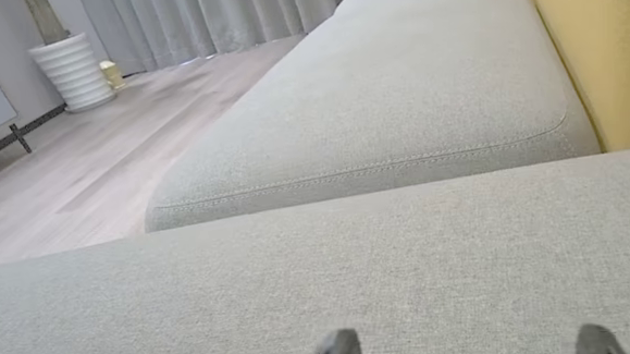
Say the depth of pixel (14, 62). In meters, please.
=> 3.502
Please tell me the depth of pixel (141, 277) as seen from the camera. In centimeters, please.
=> 42.1
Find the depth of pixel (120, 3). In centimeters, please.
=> 420.5
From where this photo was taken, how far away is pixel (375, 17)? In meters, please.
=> 1.208
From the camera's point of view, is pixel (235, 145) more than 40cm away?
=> yep
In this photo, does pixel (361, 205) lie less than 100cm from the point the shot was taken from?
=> yep
